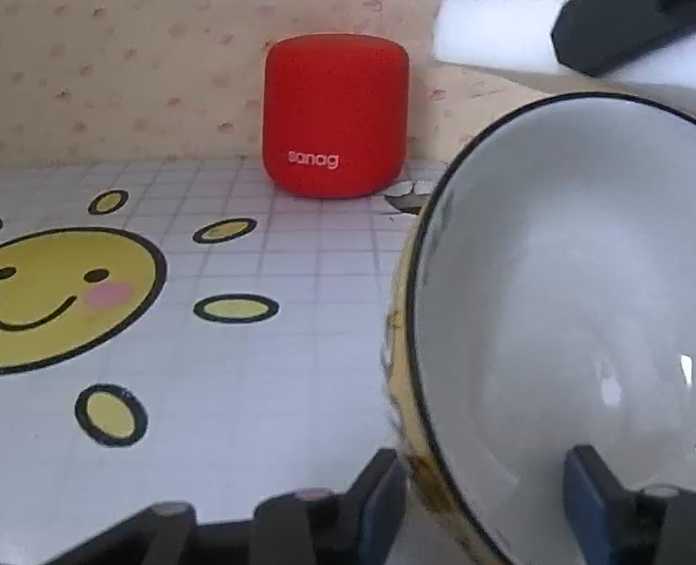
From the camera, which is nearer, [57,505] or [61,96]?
[57,505]

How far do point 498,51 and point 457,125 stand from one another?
0.829 ft

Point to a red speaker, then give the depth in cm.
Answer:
(336,115), 31.0 cm

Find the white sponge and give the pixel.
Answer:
(645, 76)

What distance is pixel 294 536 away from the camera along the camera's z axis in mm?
84

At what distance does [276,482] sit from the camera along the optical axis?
169mm

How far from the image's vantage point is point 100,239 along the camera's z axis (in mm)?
298

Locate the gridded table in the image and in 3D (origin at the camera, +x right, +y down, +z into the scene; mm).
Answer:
(262, 403), at (-27, 37, 197)

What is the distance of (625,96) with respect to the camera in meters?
0.12

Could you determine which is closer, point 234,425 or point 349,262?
point 234,425

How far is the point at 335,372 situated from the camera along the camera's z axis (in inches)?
8.33

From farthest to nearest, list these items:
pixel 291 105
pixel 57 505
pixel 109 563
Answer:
1. pixel 291 105
2. pixel 57 505
3. pixel 109 563

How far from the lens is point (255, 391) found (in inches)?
7.99

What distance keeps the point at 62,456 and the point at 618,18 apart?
183 millimetres

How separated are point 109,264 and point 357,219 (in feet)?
0.40

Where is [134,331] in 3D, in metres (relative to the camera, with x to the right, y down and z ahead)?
(-0.080, 0.017, 0.231)

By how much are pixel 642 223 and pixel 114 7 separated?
332 millimetres

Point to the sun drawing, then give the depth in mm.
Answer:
(39, 302), 248 mm

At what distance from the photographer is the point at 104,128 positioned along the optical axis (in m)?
0.38

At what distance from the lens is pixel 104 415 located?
19.1 centimetres

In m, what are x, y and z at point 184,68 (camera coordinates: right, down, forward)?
(-0.102, -0.127, 0.366)

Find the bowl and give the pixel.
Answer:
(632,342)
